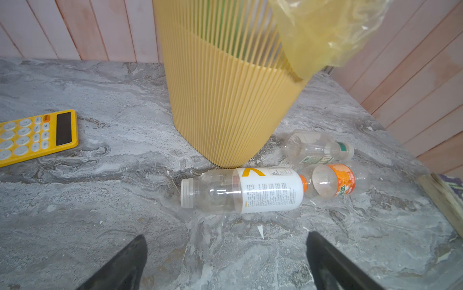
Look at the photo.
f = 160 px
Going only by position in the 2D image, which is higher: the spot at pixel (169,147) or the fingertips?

In the 2D image, the spot at pixel (169,147) appears higher than the fingertips.

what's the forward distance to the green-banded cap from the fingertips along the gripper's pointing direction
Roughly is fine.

The fingertips would draw level with the green-banded cap after a forward move of 0.25 m.

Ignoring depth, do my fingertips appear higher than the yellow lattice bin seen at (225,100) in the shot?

No.

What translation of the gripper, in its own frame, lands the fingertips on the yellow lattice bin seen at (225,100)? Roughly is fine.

To bring the fingertips to the yellow lattice bin, the gripper must move 0.00 m left, 0.05 m up and 0.14 m forward.

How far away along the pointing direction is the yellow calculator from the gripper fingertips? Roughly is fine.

The forward offset of the yellow calculator from the gripper's fingertips along the gripper's pointing direction is 0.18 m.

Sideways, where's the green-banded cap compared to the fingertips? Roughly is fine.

The lateral offset of the green-banded cap from the gripper fingertips is 0.26 m right.

